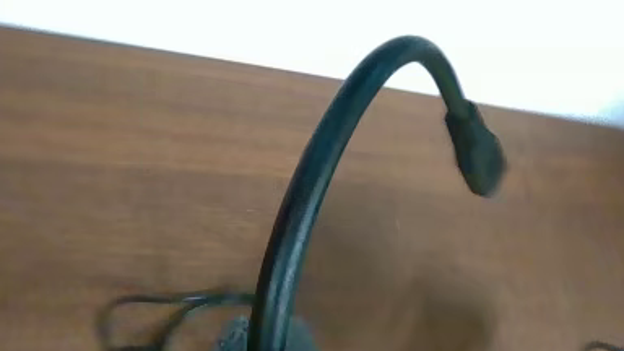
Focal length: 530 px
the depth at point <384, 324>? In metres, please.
about 0.522 metres
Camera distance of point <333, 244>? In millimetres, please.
about 541 millimetres
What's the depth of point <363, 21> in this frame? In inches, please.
about 23.2 inches
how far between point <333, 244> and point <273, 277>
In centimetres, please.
about 45.9 centimetres
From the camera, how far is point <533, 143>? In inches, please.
about 30.6 inches
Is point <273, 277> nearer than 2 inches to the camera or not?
no
